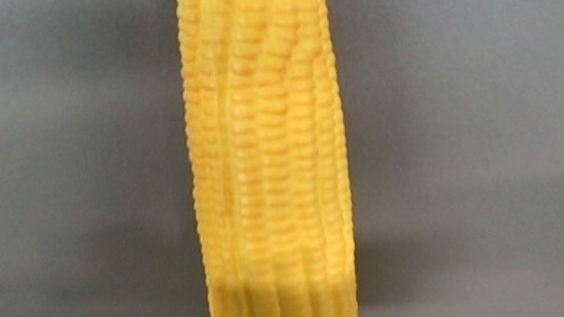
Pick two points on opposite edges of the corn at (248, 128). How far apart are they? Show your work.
Physical size ≈ 4.7 cm
Opposite edges: (186, 135), (344, 118)
Apparent size = √((344 − 186)² + (135 − 118)²) = 159 px
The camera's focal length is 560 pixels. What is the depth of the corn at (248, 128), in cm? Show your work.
Depth = focal length × physical size / apparent size = 560 × 4.7 / 159 = 16.6 cm
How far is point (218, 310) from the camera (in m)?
0.181
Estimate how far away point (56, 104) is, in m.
0.195
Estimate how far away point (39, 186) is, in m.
0.206
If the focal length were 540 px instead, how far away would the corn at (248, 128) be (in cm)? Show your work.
Depth = focal length × physical size / apparent size = 540 × 4.7 / 159 = 16.0 cm
